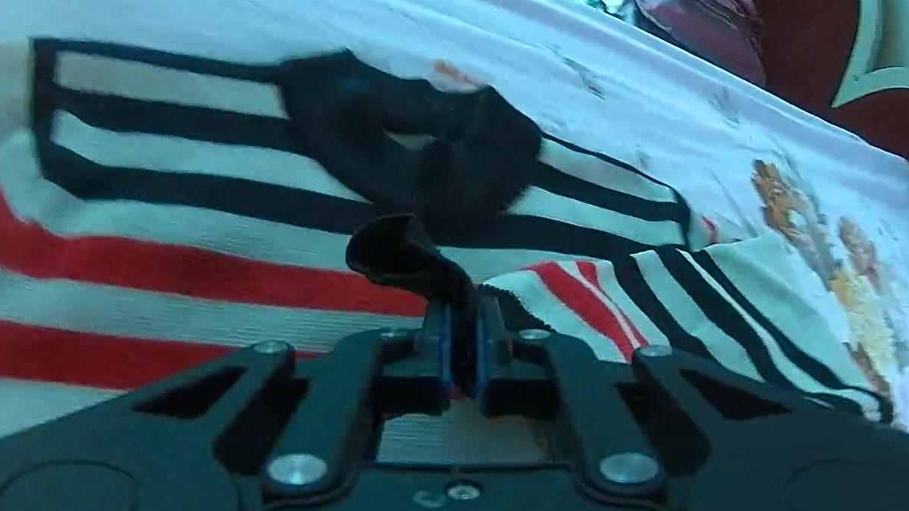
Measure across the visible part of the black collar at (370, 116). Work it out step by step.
True size ≈ 14.7 cm
Edge pixels: (278, 69), (521, 192)
Size in pixels = sqrt((521 - 278)^2 + (192 - 69)^2) = 272 px
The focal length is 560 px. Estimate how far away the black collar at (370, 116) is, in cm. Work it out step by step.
Distance from the camera = focal length * true size / size in pixels = 560 * 14.7 / 272 = 30.3 cm
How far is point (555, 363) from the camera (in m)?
0.09
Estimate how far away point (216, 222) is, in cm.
20.8
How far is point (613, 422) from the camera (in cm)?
7.1
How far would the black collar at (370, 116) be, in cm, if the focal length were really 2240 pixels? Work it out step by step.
Distance from the camera = focal length * true size / size in pixels = 2240 * 14.7 / 272 = 121.1 cm
